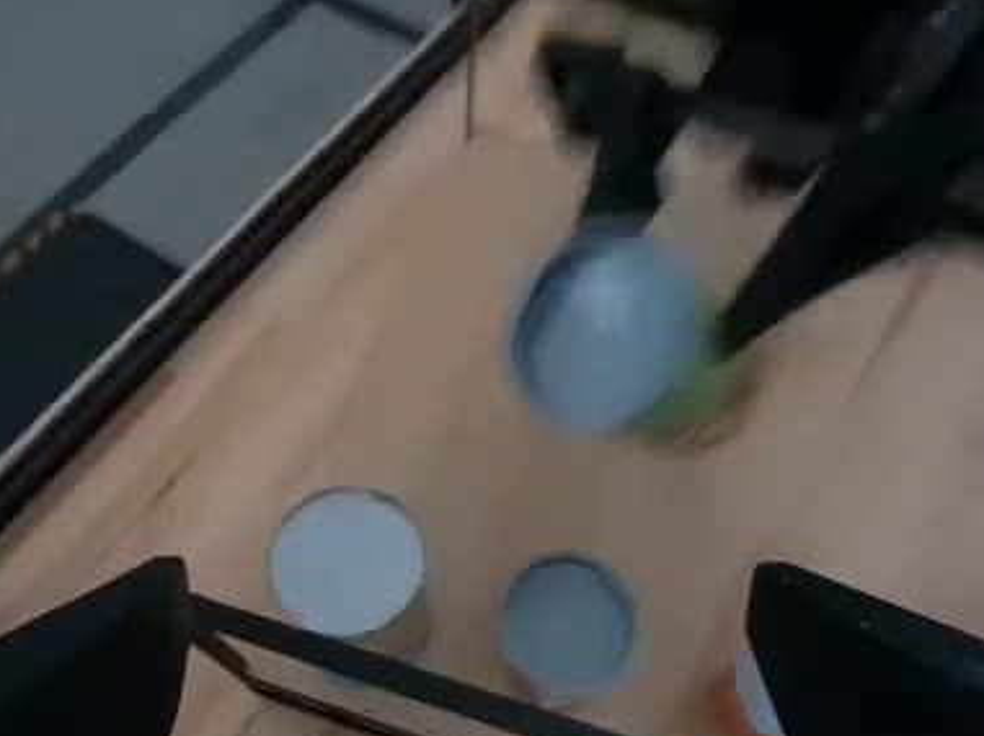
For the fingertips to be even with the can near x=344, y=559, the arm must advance 21.9 cm.
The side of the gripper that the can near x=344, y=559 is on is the left.
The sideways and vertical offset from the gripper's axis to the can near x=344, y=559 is 3.9 cm left and 10.2 cm down.
